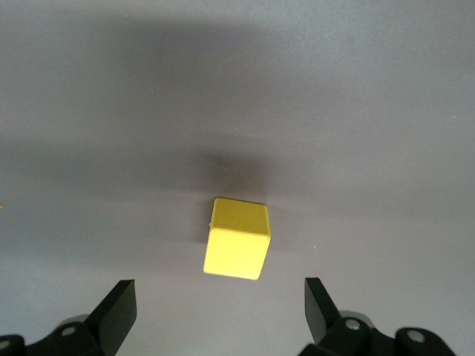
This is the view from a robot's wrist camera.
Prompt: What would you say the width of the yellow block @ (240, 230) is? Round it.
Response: 5cm

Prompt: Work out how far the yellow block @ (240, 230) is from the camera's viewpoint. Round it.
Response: 23cm

